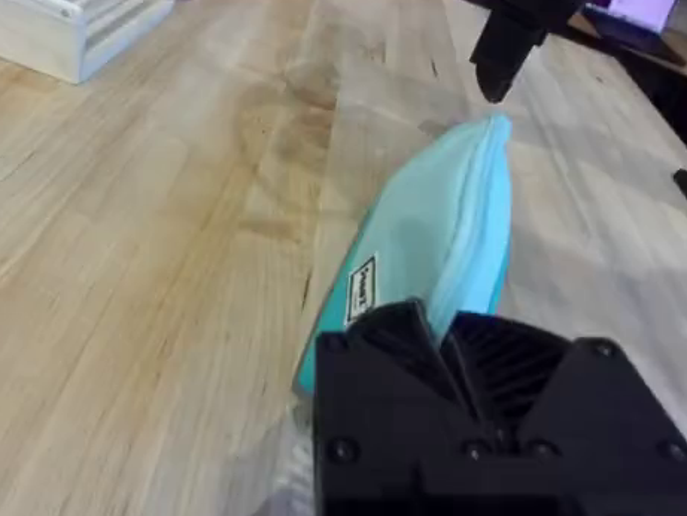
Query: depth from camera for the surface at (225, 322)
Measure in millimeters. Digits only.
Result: 264
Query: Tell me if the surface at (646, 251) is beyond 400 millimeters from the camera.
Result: Yes.
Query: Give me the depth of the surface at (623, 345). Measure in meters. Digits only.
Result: 0.362
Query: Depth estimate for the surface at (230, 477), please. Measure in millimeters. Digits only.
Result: 211
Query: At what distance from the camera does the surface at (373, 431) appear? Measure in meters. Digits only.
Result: 0.110
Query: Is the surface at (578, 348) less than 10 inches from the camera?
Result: Yes.
